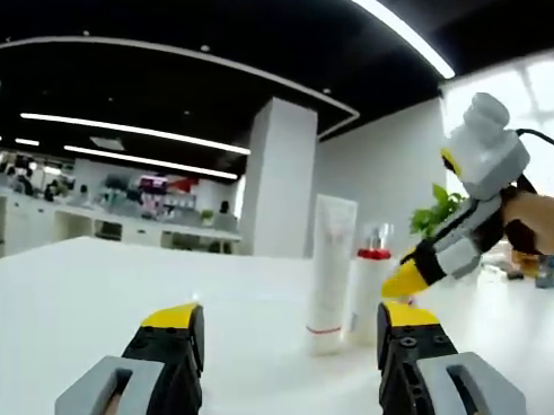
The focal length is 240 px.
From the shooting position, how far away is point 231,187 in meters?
5.159

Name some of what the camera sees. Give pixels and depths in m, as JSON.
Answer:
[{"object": "red-collared pump bottle", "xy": [369, 290], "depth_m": 0.274}, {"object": "tall white tube", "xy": [331, 274], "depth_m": 0.256}]

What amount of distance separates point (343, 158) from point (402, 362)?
12.827 ft

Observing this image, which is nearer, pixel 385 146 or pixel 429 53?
pixel 429 53

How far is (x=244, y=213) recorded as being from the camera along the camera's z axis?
3.253 metres

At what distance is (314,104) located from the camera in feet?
10.414

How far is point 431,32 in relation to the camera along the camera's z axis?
4.785 feet

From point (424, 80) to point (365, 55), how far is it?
0.846 metres

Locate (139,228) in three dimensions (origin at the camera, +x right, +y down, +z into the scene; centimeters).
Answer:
(-130.9, 21.0, 200.3)

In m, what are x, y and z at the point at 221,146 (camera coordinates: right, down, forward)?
(-1.103, -1.210, 4.554)

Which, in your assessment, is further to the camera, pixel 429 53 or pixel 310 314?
pixel 429 53

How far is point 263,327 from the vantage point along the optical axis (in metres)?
0.316

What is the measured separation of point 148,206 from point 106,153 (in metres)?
1.600

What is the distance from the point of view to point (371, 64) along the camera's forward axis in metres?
2.212

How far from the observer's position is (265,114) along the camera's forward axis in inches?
125.06

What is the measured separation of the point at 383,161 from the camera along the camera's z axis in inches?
115.02

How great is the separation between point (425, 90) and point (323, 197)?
119.79 inches
